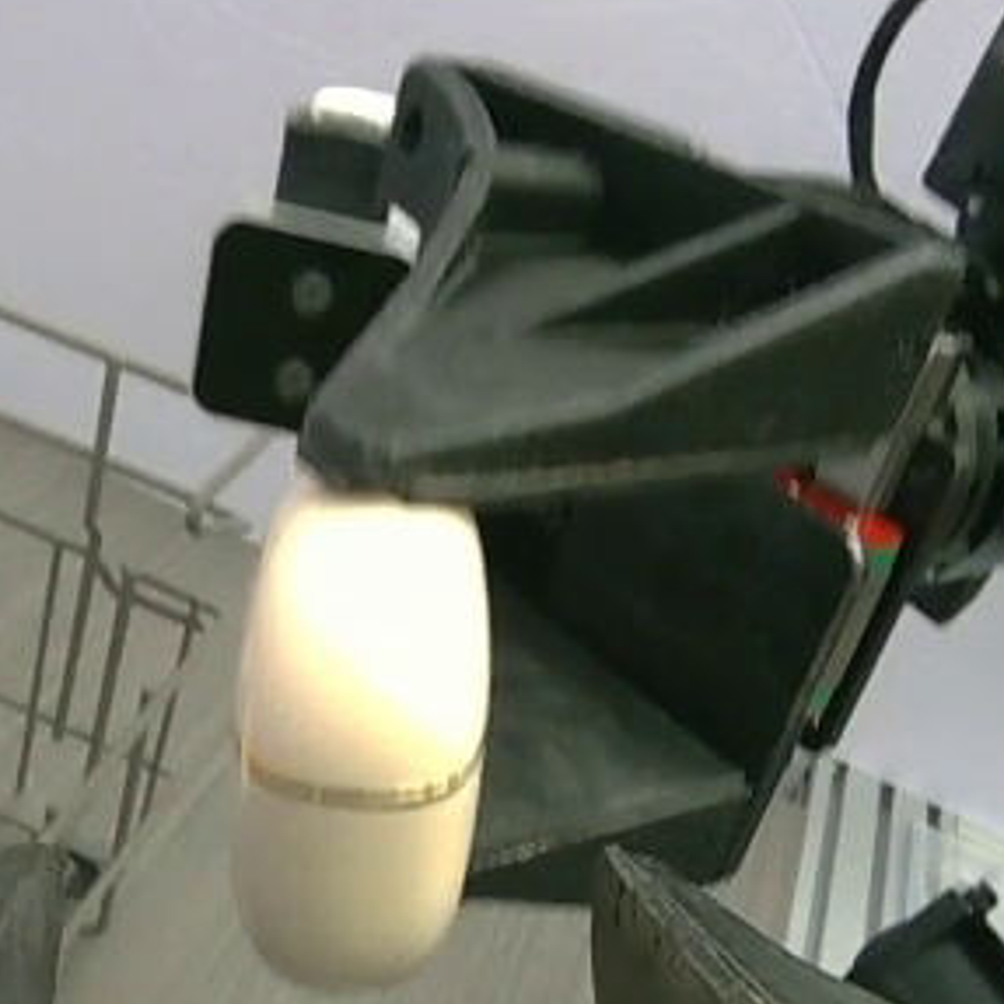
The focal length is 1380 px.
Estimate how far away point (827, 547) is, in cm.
17.6
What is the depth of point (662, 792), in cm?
18.3
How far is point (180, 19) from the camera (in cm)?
73.9
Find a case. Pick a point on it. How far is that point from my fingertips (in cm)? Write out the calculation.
Where the fingertips would meet: pixel (325, 879), depth ≈ 14.9 cm
Case: pixel (362, 743), depth ≈ 11.8 cm
Ahead = object depth - fingertip depth = 11.8 - 14.9 = -3.1 cm
Right of the fingertips ≈ 0.4 cm
Down from the fingertips ≈ -1.5 cm
Straight-line distance = sqrt(ahead^2 + right^2 + down^2) = sqrt((-3.1)^2 + 0.4^2 + (-1.5)^2) = 3.5 cm
